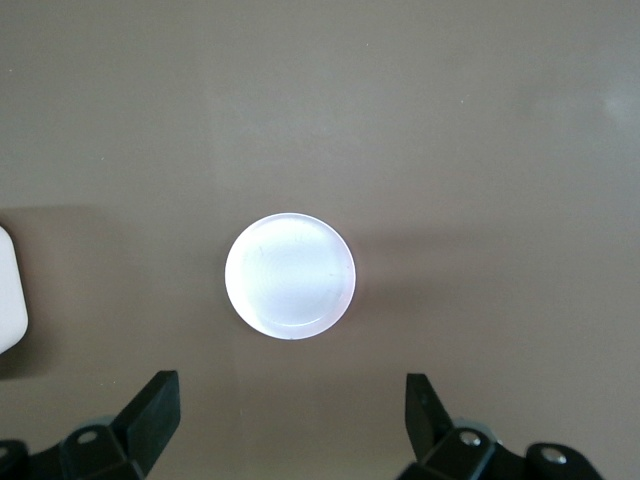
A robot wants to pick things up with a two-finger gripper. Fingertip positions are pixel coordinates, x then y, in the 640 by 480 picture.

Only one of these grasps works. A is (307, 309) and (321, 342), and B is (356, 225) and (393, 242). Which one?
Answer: A

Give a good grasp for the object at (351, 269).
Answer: [[333, 290], [357, 298]]

